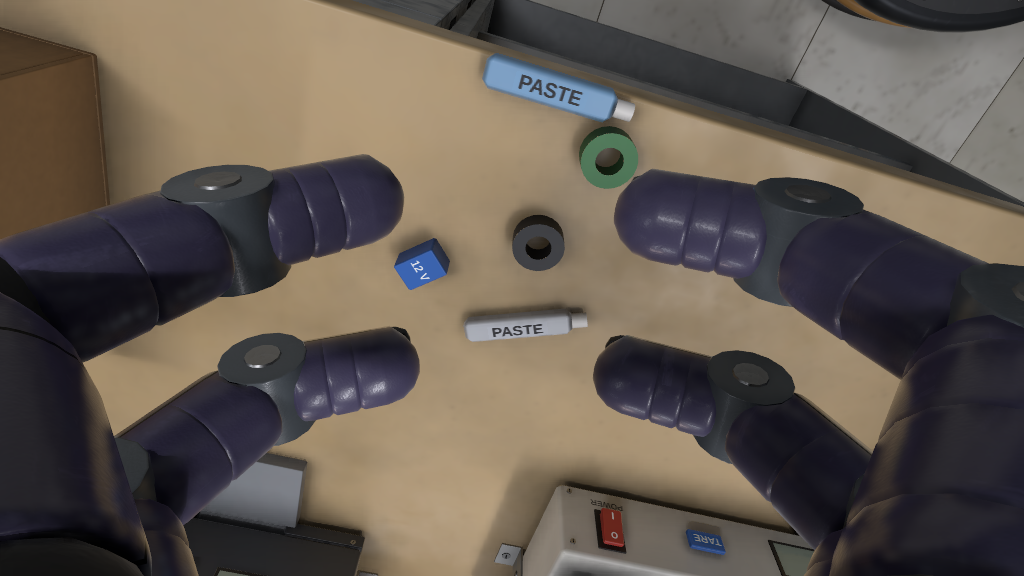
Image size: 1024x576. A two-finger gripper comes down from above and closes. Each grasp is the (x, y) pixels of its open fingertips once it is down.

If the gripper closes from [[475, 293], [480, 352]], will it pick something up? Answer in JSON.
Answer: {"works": true}

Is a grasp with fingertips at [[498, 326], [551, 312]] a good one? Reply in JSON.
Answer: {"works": false, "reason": "too_narrow"}

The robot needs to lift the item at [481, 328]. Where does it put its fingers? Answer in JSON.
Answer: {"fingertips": [[521, 296], [527, 341]]}

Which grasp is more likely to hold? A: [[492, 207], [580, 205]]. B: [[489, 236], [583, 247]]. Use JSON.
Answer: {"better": "B", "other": "slips"}

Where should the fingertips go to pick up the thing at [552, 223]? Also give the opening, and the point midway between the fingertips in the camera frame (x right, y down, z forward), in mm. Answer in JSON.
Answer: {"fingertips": [[495, 241], [580, 238]], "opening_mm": 53, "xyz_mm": [16, -30, 358]}

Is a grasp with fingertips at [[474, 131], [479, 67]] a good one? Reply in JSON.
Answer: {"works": false, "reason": "finger_hits_object"}

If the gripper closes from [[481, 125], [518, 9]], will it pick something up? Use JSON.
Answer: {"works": true}

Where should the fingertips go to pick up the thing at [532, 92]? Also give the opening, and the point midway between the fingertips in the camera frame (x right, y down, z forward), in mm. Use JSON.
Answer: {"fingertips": [[547, 125], [571, 50]], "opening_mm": 41, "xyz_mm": [26, -108, 312]}

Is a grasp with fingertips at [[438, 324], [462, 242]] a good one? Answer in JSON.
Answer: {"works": false, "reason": "slips"}

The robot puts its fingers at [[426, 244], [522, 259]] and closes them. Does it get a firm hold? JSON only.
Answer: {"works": false, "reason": "finger_hits_object"}

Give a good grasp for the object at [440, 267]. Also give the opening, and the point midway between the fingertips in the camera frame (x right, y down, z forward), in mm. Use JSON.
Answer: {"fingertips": [[406, 231], [441, 285]], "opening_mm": 43, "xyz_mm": [-56, -18, 367]}

